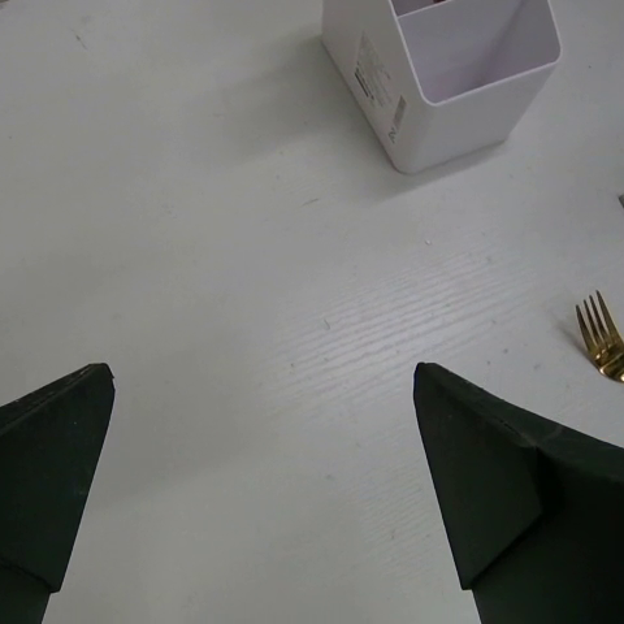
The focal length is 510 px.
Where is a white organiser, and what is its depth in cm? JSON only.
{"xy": [445, 77], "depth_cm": 33.9}
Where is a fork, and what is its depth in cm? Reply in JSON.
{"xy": [609, 351], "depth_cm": 30.8}
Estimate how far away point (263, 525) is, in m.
0.281
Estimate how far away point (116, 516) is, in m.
0.284
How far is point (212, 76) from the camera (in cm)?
38.1
